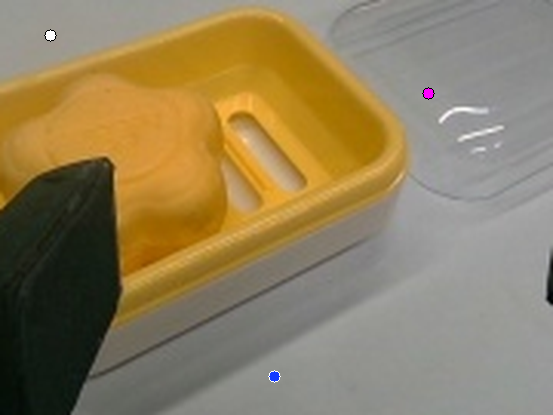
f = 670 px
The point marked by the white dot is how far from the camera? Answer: ~27.9 centimetres.
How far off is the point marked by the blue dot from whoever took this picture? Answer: ~19.2 centimetres.
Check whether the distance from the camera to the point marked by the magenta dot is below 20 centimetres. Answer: No.
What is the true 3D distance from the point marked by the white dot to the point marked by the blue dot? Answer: ~17.7 centimetres.
